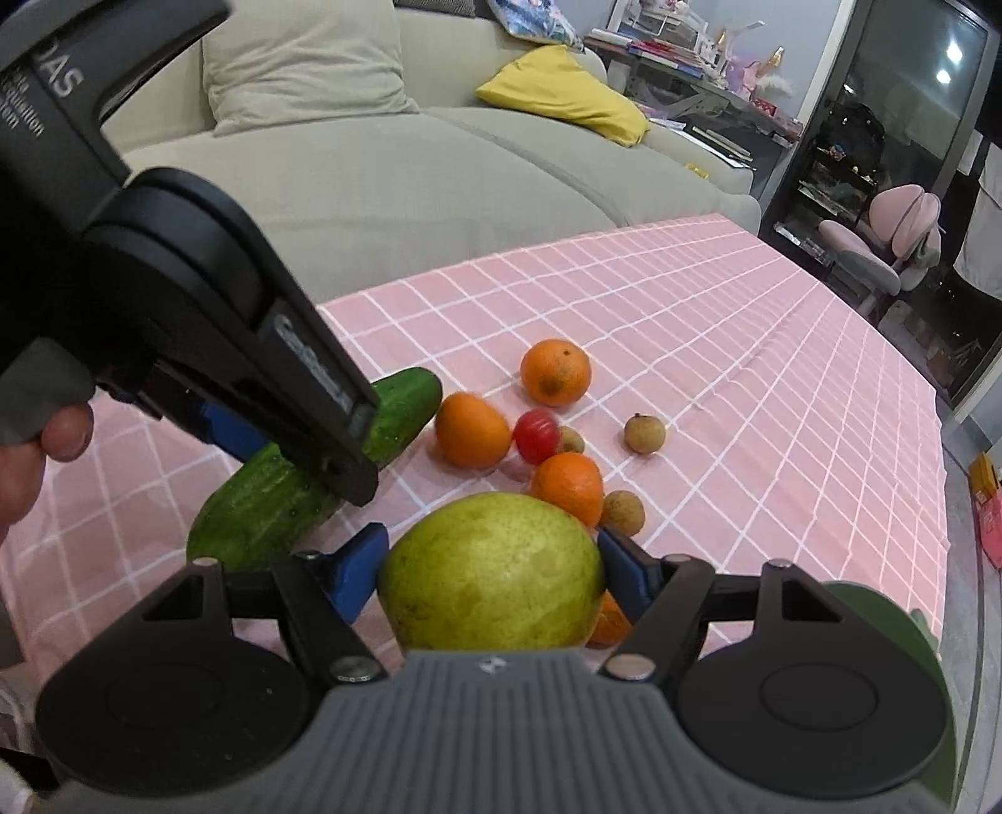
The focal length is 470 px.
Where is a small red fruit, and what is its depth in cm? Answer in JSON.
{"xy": [537, 436], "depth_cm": 25.1}
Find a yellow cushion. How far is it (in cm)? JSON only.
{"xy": [563, 94], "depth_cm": 101.5}
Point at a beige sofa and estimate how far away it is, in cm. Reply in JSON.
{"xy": [438, 176], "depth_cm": 57.1}
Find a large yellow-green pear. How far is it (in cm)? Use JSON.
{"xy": [492, 573], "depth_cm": 10.3}
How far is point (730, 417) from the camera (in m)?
0.361
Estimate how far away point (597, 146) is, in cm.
91.2
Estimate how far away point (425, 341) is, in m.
0.334
